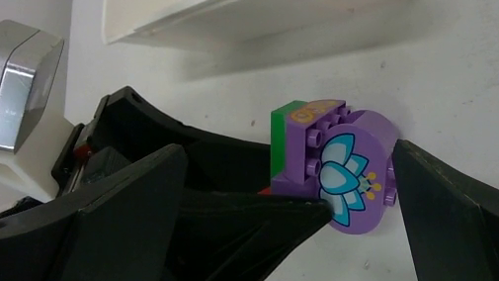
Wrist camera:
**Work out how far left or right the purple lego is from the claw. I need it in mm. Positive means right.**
+25

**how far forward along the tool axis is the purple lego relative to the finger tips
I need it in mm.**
34

